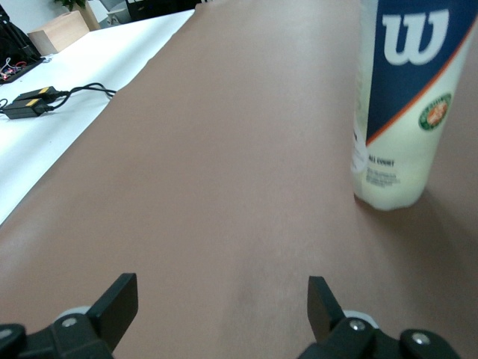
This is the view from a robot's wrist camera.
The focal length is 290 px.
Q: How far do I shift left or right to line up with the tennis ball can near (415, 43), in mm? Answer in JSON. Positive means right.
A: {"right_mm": 121}
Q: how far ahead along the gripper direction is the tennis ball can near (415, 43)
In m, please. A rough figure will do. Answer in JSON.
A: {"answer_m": 0.03}
